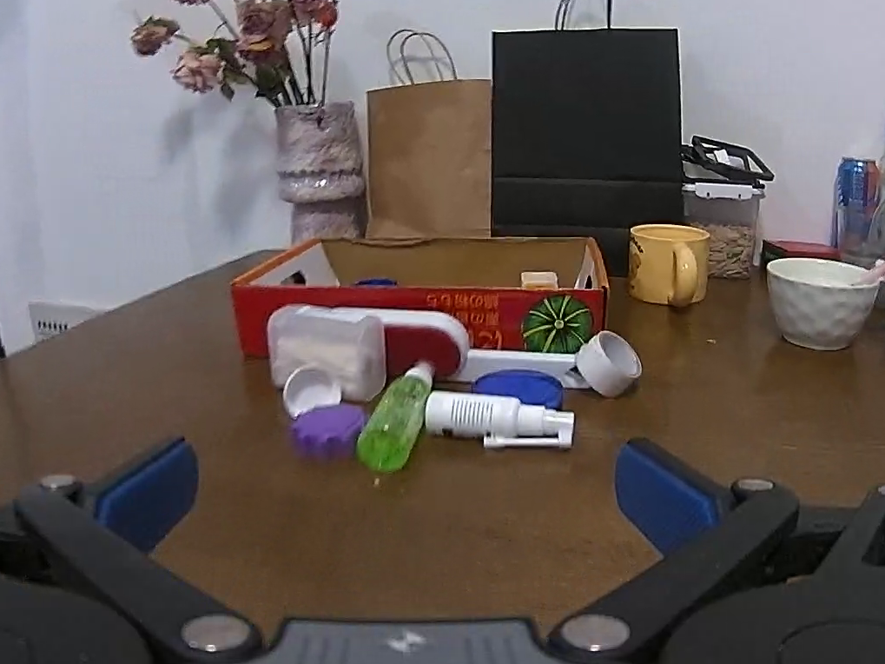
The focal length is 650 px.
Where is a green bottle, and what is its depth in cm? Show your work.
Position in the image: (395, 421)
Opposite edges: (375, 404), (423, 428)
Apparent size = √((423 − 375)² + (428 − 404)²) = 54 px
True size ≈ 3.6 cm
Distance from the camera = focal length × true size / apparent size = 650 × 3.6 / 54 = 43.3 cm
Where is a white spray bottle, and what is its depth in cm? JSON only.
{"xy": [499, 418], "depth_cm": 40.8}
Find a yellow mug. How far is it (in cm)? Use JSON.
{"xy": [669, 264], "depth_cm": 66.9}
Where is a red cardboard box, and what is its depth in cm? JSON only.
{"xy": [373, 295], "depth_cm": 54.3}
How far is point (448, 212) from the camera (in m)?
0.923
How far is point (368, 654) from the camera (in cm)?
5.3
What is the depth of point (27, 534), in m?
0.072
